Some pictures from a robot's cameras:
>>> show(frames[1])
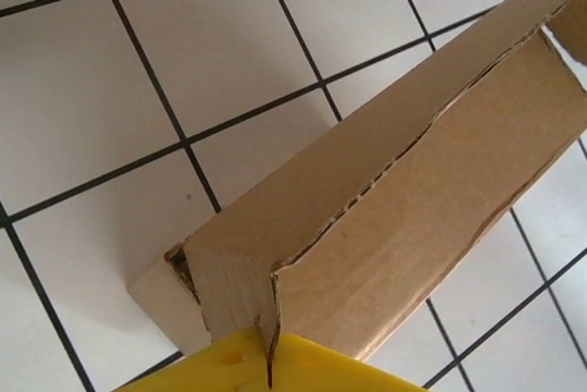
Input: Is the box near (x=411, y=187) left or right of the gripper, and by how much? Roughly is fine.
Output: Right 41 millimeters
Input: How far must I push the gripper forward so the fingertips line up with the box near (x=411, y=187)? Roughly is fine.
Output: 53 millimeters
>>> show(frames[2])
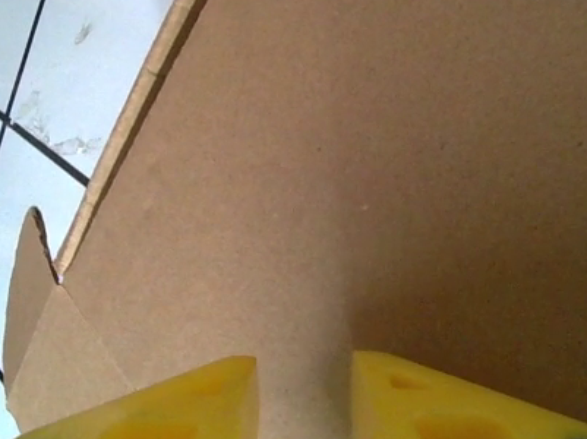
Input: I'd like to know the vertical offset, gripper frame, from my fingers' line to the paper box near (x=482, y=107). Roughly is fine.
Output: Up 42 millimeters
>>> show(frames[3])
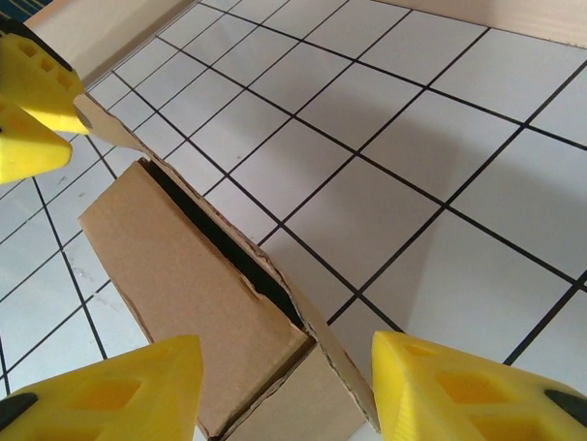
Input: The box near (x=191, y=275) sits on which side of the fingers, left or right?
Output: Left
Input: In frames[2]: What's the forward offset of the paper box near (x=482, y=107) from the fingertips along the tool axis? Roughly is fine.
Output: 14 millimeters
